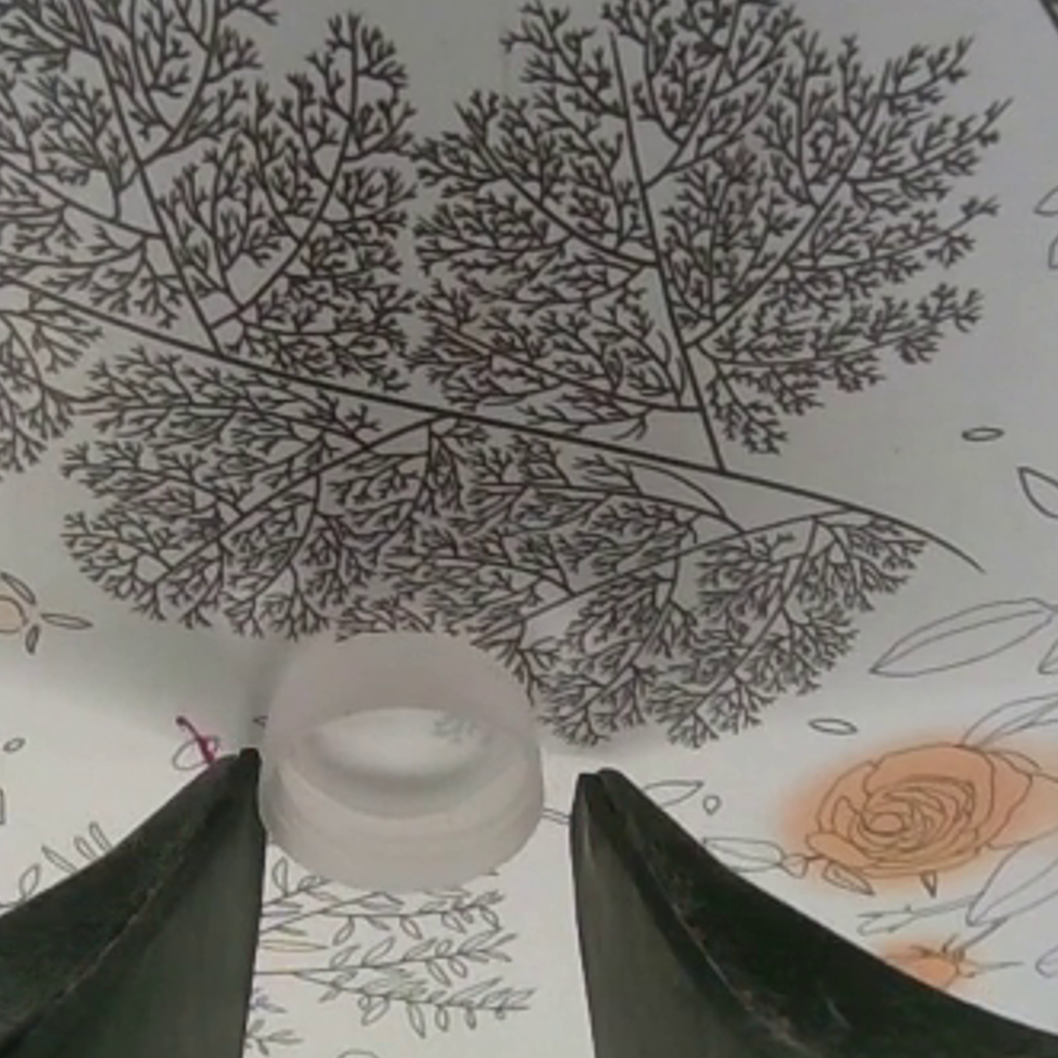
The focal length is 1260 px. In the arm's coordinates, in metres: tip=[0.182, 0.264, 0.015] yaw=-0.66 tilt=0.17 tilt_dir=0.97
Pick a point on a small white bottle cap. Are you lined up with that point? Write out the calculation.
Small white bottle cap: at (401, 743)
Spot straight below the gripper: (416, 789)
Gap right in the image ≈ -0.002 m
Gap up in the image ≈ 0.006 m
Image right, in the arm's axes = (cos(yaw), sin(yaw)) = (cos(-0.66), sin(-0.66)) = (0.790, -0.613)
Image up, in the arm's axes = (-sin(yaw), cos(yaw)) = (0.613, 0.790)
Move = gap right × image right + gap up × image up = -0.002 × (0.790, -0.613) + 0.006 × (0.613, 0.790) = (0.002, 0.006) m
Goal = tip + move = (0.182, 0.264) + (0.002, 0.006) = (0.184, 0.270) m
Length of the move = √(0.002² + 0.006²) = 0.006 m
Lined up (within 0.02 m)? 0.006 < 0.02, so yes
